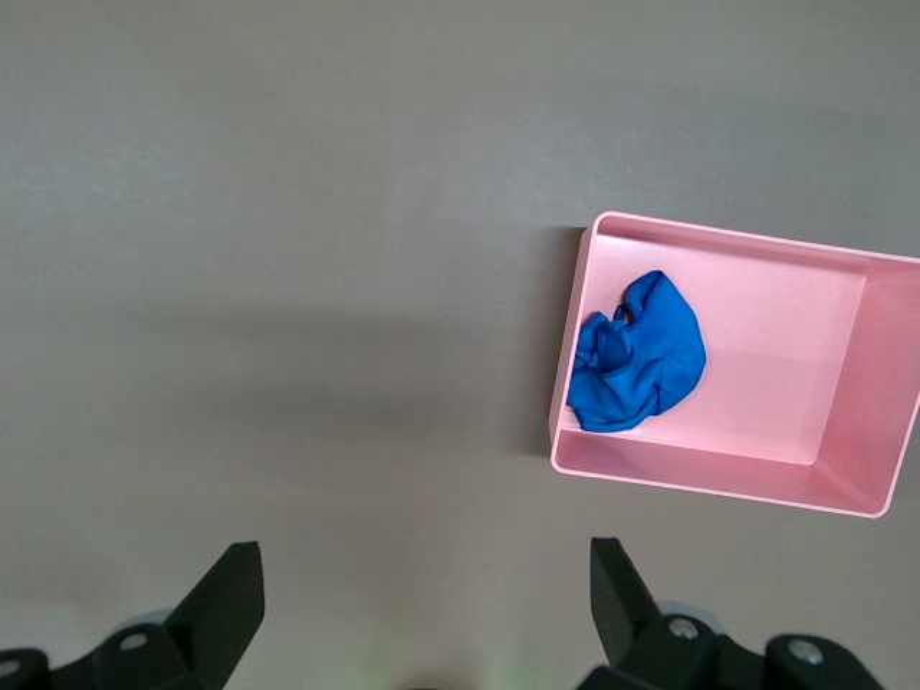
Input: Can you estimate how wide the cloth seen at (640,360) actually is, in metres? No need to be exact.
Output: about 0.16 metres
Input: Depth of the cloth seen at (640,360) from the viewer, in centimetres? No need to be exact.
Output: about 58 centimetres
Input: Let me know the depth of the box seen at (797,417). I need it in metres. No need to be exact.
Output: about 0.61 metres
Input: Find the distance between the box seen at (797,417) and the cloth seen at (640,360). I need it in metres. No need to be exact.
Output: about 0.20 metres
